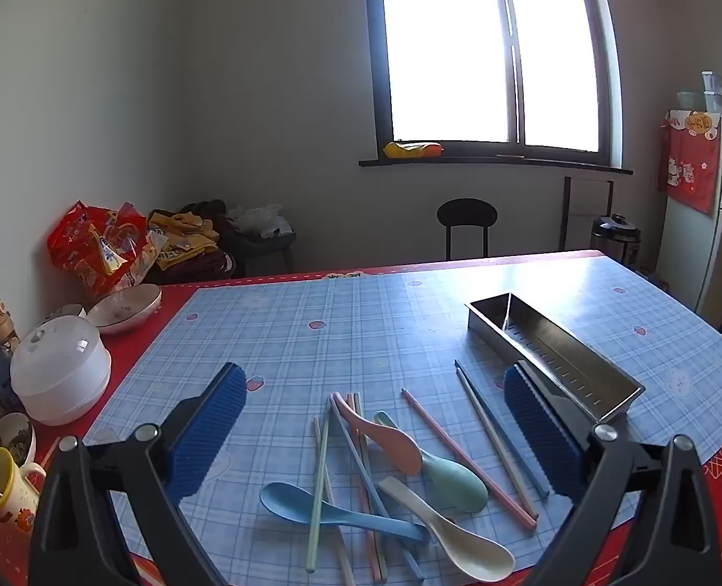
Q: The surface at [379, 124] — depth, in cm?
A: 128.5
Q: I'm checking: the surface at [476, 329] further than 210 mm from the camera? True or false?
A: True.
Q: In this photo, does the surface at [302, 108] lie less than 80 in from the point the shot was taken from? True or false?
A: True.
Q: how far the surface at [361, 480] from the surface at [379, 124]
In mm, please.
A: 1376
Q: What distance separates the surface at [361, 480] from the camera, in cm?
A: 26.4
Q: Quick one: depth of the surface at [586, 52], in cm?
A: 110.6
